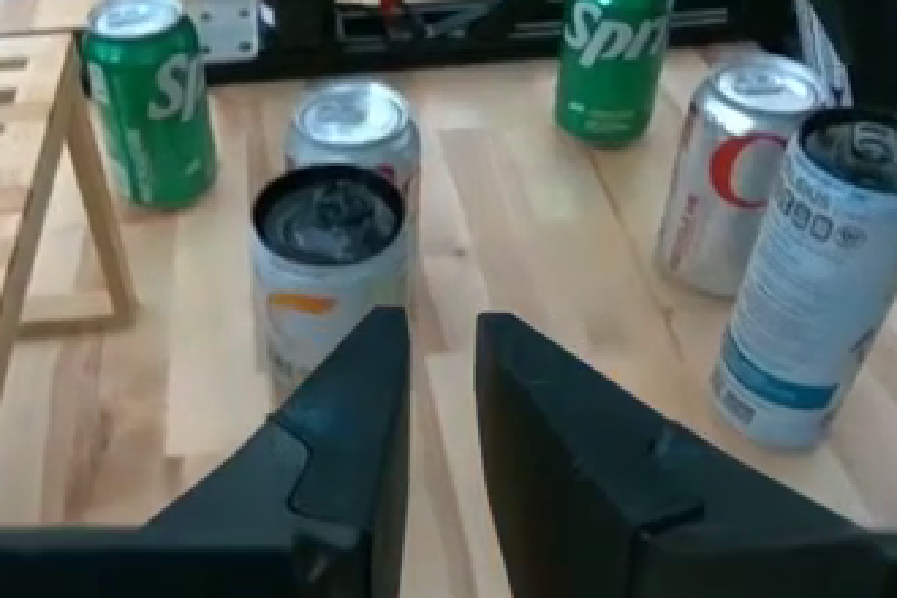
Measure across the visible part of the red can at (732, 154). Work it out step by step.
True span ≈ 12.7 cm
Opposite edges: (676, 276), (779, 57)
Apparent span = √((779 - 676)² + (276 - 57)²) = 242 px
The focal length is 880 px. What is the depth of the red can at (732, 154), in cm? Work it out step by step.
Depth = focal length · true span / apparent span = 880 · 12.7 / 242 = 46.2 cm
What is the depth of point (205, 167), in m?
0.546
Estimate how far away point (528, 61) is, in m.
0.679
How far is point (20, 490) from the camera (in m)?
0.399
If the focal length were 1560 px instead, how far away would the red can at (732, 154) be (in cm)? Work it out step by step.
Depth = focal length · true span / apparent span = 1560 · 12.7 / 242 = 81.9 cm
